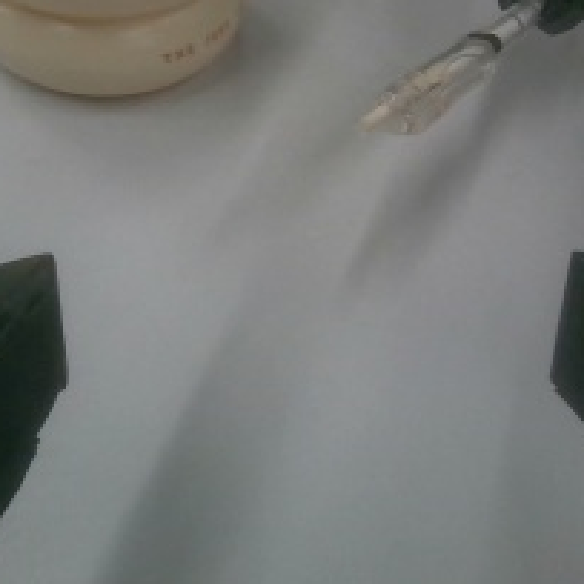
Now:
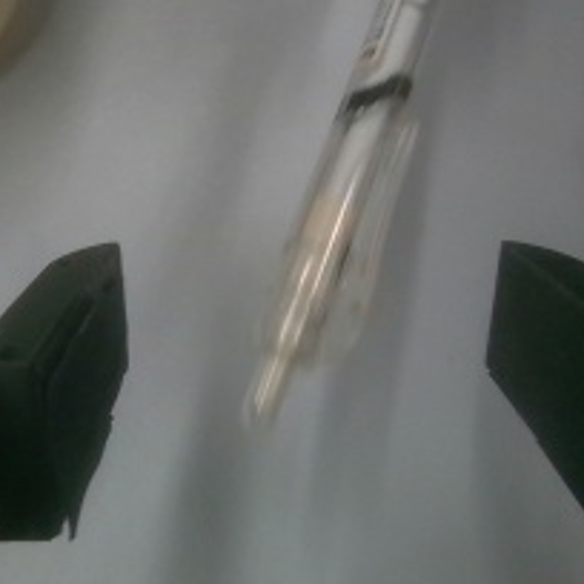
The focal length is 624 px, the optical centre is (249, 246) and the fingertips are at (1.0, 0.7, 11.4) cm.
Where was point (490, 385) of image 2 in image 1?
[557, 402]
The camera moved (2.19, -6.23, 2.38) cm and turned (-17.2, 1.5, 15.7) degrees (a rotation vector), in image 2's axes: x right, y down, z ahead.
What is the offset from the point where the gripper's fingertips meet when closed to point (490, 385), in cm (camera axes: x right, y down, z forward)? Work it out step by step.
In image 1: (557, 402)
Lens distortion: small
Corrected for the turn = (557, 402) rotated by (17.2, -1.5, -15.7) degrees = (539, 129)
Parallax in y = 129 - 385 = -256 px
Pixels from centre = 129 - 246 = -117 px
Depth = (focal length * move down - pixels from centre * move ahead) / parallax = (624 * (-6.23) - (-117) * 2.38) / (-256) = (-3887.52 - (-278.46)) / (-256) = -3609.06 / (-256) = 14.1 cm
Right of the camera = (x - centre x) * depth / focal length = (490 - 249) * 14.1 / 624 = 5.4 cm
Down from the camera = (y - centre y) * depth / focal length = (385 - 246) * 14.1 / 624 = 3.1 cm
Offset = (right, down, depth) - fingertips = (5.4, 3.1, 14.1) - (1.0, 0.7, 11.4) = (4.4, 2.4, 2.7) cm
Between the fingers? no
